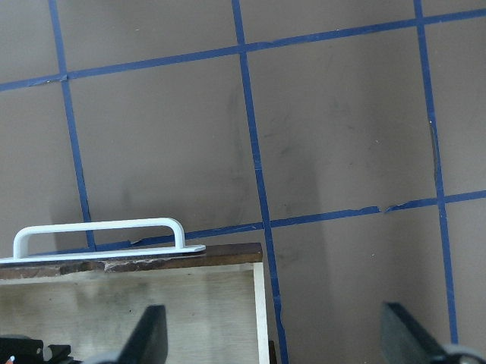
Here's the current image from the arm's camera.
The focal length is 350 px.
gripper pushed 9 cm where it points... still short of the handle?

Yes.

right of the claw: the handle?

No.

